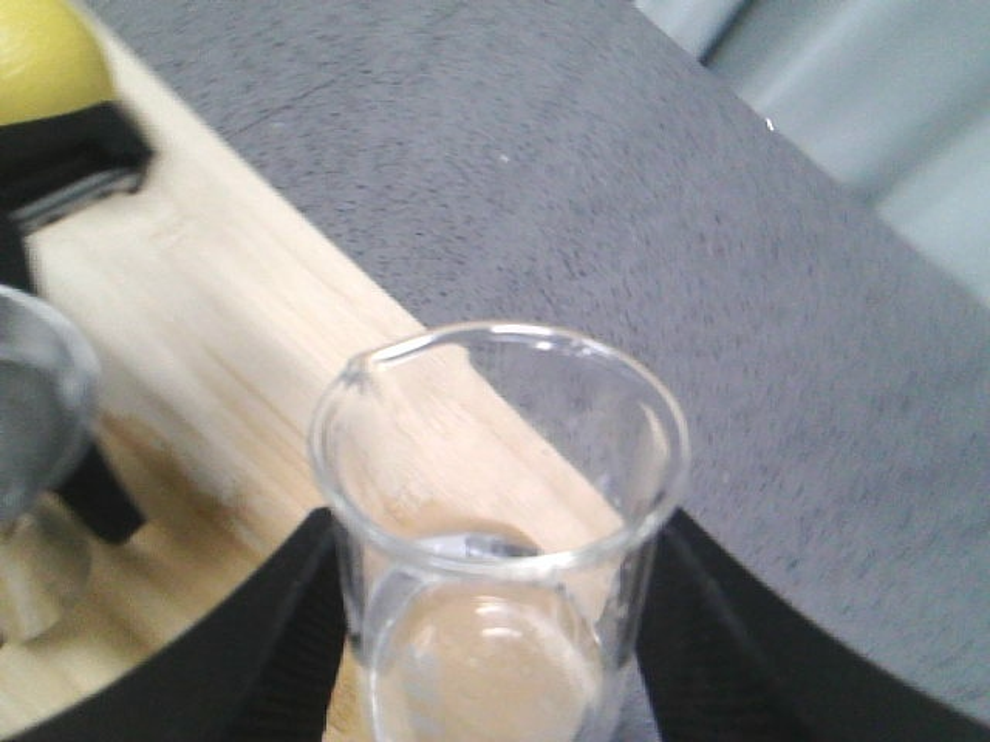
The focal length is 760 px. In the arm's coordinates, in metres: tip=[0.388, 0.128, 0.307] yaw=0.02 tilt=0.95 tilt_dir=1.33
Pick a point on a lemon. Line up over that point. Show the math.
Lemon: pixel (53, 65)
Spot straight below the gripper: (505, 560)
Gap right in the picture ≈ -0.119 m
Gap up in the picture ≈ 0.182 m
Picture right, in the arm's axes = (cos(yaw), sin(yaw)) = (cos(0.02), sin(0.02)) = (1.000, 0.020)
Picture up, in the arm's axes = (-sin(yaw), cos(yaw)) = (-0.020, 1.000)
Move = gap right · picture right + gap up · picture up = -0.119 · (1.000, 0.020) + 0.182 · (-0.020, 1.000) = (-0.123, 0.180) m
New position = tip + move = (0.388, 0.128) + (-0.123, 0.180) = (0.265, 0.308) m
Length of the move = √((-0.123)² + 0.180²) = 0.218 m
Lined up to begin with (within 0.02 m)? 0.218 ≥ 0.02, so no
